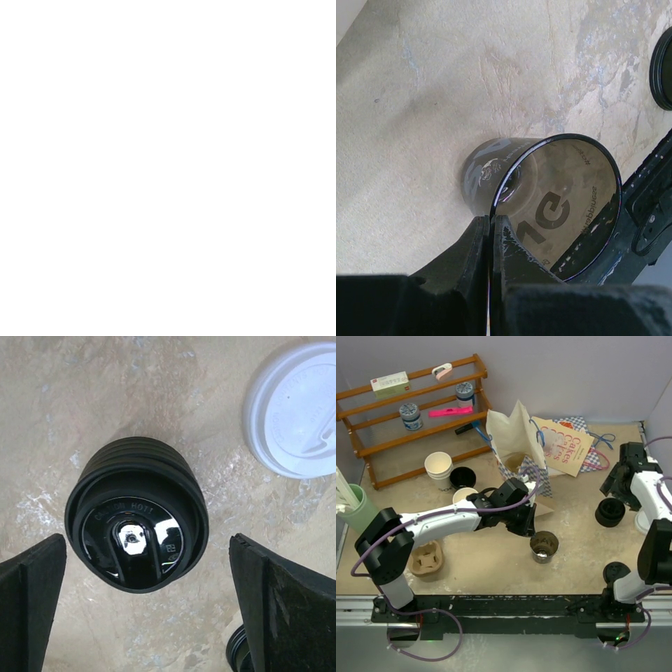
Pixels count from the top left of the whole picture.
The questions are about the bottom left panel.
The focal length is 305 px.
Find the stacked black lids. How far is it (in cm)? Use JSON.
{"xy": [135, 525], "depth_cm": 16.3}
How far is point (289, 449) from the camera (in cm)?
20.6
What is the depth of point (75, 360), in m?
0.20
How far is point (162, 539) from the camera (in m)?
0.17
